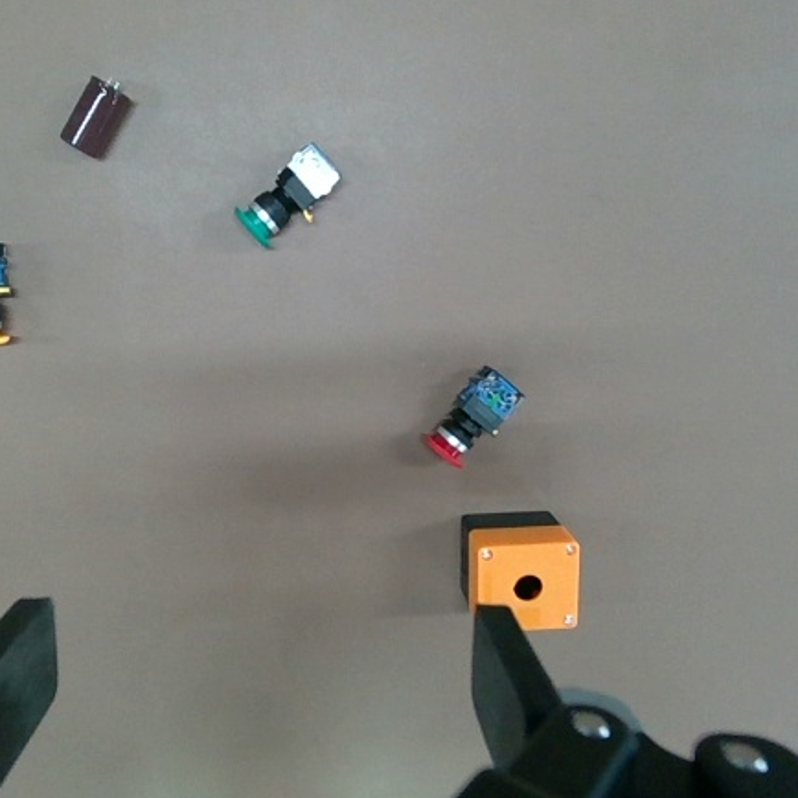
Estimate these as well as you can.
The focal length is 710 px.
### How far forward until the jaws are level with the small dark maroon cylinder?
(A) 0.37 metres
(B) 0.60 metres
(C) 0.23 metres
A

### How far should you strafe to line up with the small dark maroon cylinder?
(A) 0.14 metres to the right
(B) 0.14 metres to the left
B

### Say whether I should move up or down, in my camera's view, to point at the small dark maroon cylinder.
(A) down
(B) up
B

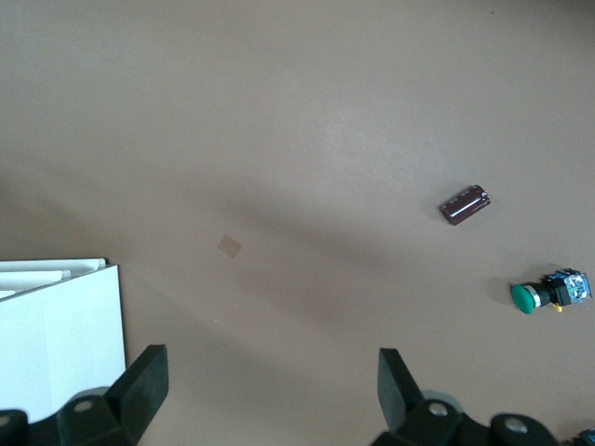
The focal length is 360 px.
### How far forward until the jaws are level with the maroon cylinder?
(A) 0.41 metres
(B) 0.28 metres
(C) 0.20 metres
B

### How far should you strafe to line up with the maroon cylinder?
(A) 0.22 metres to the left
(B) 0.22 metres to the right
B

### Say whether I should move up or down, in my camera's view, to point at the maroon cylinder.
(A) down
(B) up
B

